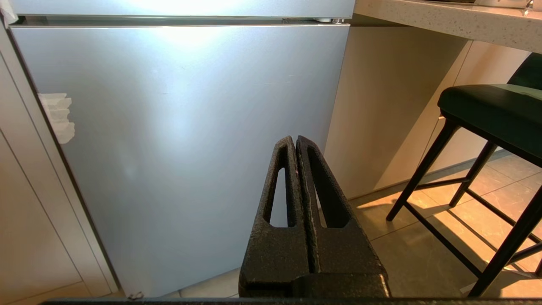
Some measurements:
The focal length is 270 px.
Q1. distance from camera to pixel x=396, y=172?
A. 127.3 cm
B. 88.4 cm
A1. A

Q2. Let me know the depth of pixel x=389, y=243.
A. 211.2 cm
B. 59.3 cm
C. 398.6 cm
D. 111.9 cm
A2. D

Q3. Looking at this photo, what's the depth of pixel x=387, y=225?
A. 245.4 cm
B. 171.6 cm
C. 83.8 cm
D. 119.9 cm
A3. D

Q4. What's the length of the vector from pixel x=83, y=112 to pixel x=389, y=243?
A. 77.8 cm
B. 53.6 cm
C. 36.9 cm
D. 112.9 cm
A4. D

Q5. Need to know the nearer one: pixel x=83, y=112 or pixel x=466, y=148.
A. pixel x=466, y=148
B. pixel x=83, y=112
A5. B

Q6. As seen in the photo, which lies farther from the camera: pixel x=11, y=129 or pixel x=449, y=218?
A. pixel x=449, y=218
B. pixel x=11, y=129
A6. A

